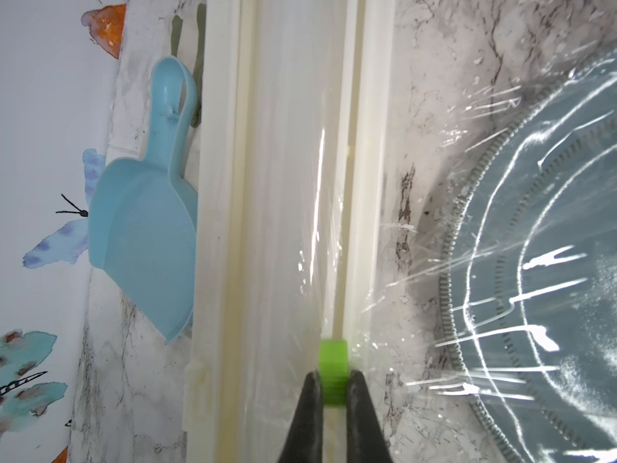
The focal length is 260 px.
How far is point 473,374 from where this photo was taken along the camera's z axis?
0.139 meters

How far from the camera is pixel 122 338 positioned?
0.298 m

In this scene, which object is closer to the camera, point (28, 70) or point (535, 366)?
point (535, 366)

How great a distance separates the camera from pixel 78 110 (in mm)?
306

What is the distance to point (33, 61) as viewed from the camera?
273 mm

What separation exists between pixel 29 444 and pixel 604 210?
1.980ft

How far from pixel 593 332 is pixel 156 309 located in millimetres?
311

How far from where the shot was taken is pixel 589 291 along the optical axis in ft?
0.374

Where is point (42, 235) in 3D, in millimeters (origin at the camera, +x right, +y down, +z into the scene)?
(-291, 5, 307)

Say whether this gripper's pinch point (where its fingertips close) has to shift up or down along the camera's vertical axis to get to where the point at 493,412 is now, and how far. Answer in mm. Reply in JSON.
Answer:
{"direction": "down", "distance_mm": 42}

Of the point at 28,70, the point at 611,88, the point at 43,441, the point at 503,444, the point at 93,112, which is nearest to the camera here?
the point at 611,88

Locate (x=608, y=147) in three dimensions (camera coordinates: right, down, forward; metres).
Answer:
(0.140, -0.037, 0.111)

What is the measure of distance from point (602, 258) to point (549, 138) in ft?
0.195

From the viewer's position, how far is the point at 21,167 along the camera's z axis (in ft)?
0.927

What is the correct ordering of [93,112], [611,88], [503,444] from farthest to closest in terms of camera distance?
[93,112]
[503,444]
[611,88]

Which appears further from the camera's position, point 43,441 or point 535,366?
point 43,441

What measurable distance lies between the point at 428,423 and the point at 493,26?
0.218 m

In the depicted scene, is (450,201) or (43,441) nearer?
(450,201)

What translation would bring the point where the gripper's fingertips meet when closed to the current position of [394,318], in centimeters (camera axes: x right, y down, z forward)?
(4.8, 0.0, 6.7)

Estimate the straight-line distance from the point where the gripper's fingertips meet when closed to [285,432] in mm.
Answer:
82

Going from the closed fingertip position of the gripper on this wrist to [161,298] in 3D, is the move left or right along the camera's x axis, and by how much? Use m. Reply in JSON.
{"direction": "left", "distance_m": 0.141}

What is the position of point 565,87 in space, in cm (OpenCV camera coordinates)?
(12.8, -6.7, 12.0)

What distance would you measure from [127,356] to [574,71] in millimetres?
420

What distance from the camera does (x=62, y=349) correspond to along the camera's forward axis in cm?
35.3

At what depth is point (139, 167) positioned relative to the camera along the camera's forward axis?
22.4cm

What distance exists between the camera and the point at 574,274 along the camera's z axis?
0.116 m

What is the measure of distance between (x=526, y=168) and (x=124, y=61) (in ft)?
1.211
